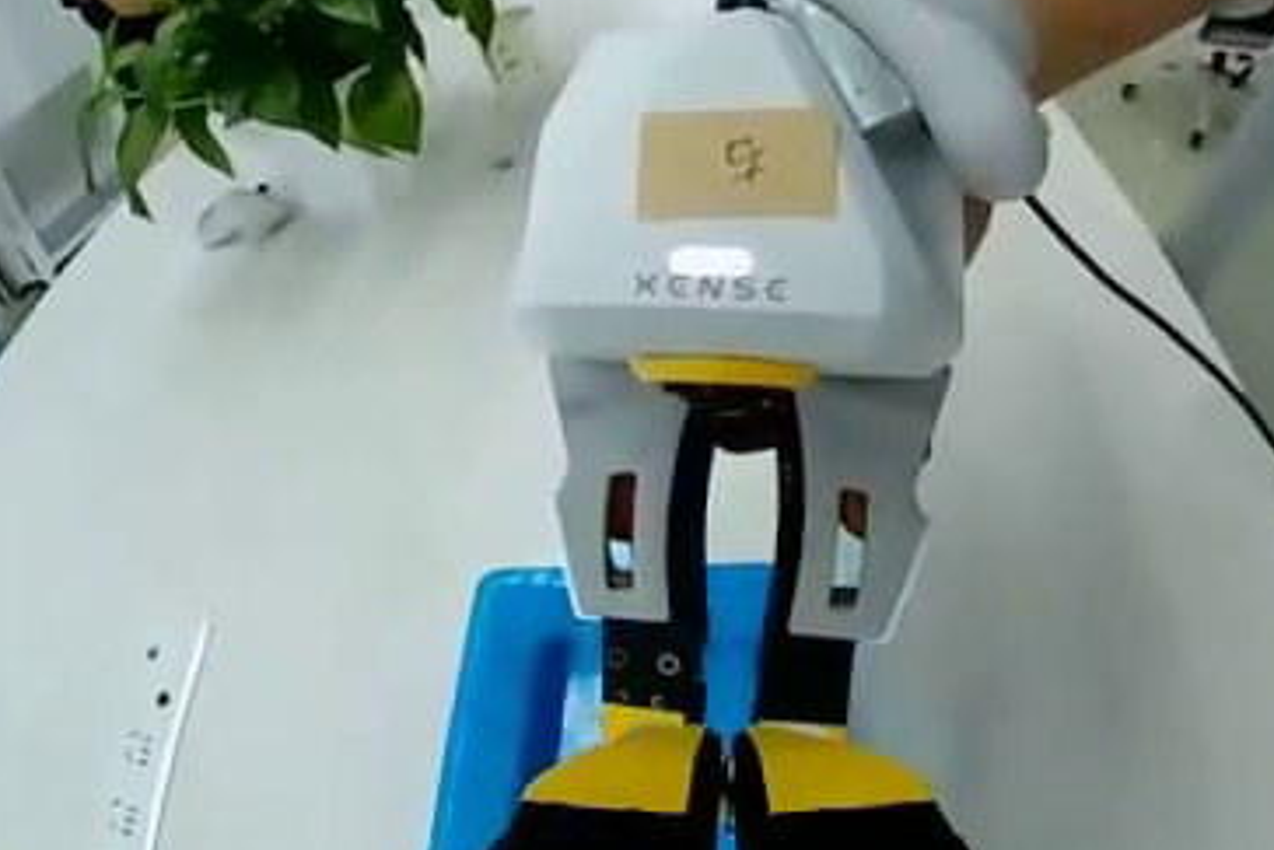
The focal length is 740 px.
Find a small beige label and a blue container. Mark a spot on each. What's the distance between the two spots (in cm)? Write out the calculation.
Small beige label: pixel (764, 162), depth ≈ 9.1 cm
Blue container: pixel (523, 708), depth ≈ 27.2 cm
Offset in the image plane ≈ 17.8 cm
Depth offset = 27.2 - 9.1 = 18.1 cm
Straight-line distance = √(offset in the image plane² + depth offset²) = √(17.8² + 18.1²) = 25.4 cm
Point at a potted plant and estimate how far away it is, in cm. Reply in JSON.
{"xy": [292, 33], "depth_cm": 41.6}
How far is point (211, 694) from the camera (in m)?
0.290
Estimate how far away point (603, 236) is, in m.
0.093
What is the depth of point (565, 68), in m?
0.737
